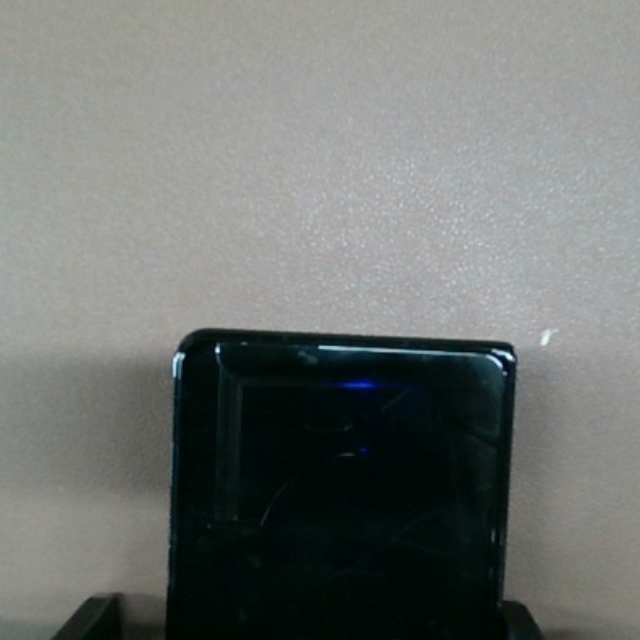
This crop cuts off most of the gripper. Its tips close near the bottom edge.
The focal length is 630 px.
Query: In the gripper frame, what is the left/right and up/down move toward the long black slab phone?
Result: 1.0cm right and 4.1cm up
